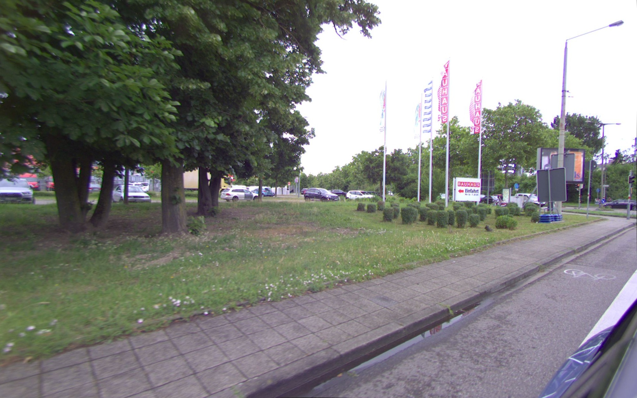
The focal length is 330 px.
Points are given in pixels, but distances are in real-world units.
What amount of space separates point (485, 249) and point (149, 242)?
326 inches

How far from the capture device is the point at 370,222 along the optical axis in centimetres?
1392

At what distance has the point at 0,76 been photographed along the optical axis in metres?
4.35

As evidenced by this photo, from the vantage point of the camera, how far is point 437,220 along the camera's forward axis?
13.7m

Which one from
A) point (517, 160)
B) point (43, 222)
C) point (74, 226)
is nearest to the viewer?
point (74, 226)

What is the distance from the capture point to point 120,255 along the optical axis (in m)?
6.82

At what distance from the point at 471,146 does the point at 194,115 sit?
4330 cm

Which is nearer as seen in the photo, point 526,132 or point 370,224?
point 370,224

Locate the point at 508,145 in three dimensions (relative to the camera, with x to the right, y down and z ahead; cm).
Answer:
(2366, -583, 4020)

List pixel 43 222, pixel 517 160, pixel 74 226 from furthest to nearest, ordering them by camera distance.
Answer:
pixel 517 160 > pixel 43 222 > pixel 74 226

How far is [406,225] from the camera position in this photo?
44.5 ft

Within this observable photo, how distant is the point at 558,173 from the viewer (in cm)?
1627

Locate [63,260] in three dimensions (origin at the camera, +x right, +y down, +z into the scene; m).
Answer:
(-4.69, 1.17, 6.15)

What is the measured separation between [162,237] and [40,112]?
147 inches

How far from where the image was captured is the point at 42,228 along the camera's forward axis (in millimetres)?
10151

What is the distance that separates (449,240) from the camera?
8.58 meters

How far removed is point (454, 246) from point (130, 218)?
12780 millimetres

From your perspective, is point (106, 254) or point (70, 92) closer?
point (70, 92)

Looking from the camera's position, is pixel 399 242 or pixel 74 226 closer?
pixel 399 242

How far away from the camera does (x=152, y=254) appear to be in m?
6.83

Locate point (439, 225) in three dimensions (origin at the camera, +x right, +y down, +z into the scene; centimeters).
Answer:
(521, 119, 1368)

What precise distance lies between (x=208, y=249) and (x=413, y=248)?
4.59 meters

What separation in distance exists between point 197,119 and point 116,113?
2.37 meters
